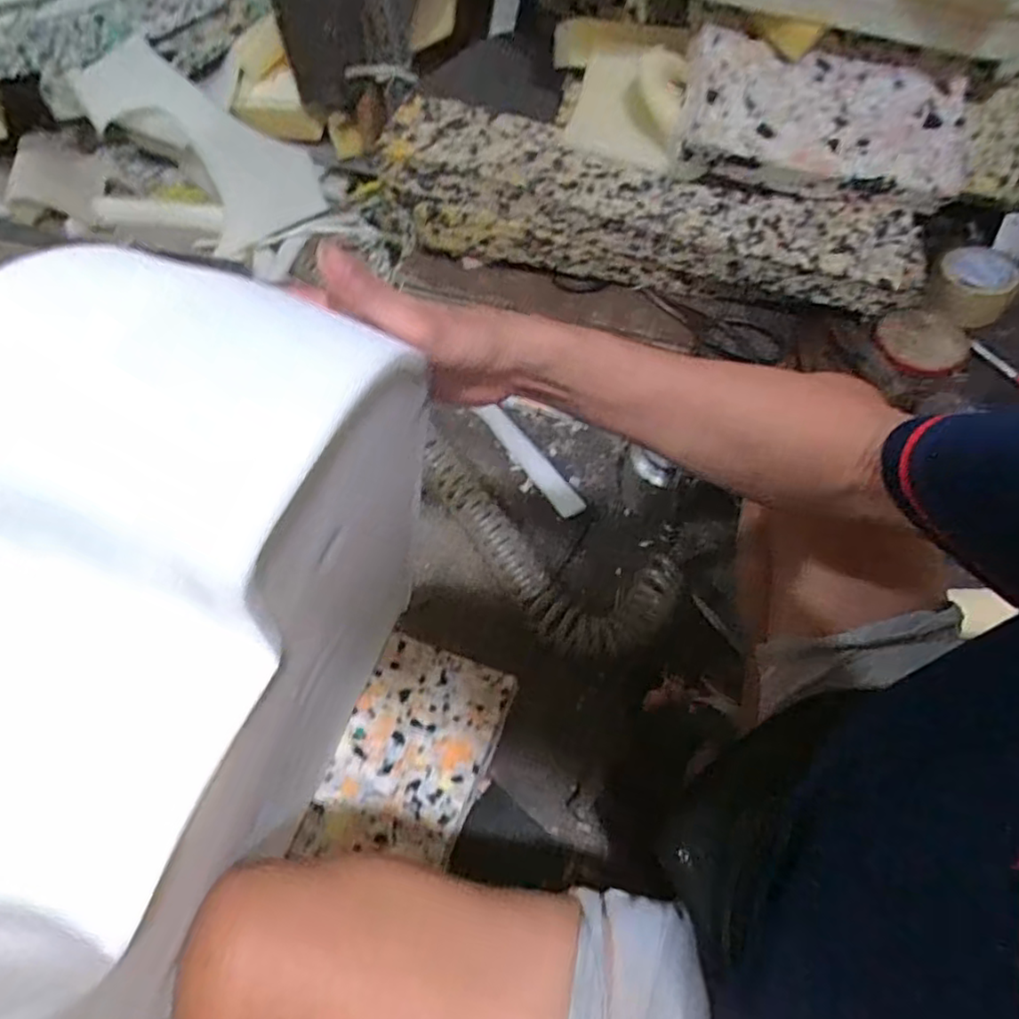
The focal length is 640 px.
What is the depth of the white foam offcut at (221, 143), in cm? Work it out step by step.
Edges: (114, 47), (289, 227)
Real size ≈ 43.5 cm
Size in the image = √((289 - 114)² + (227 - 47)²) = 251 px
Distance from the camera = focal length · real size / size in the image = 640 · 43.5 / 251 = 110.9 cm
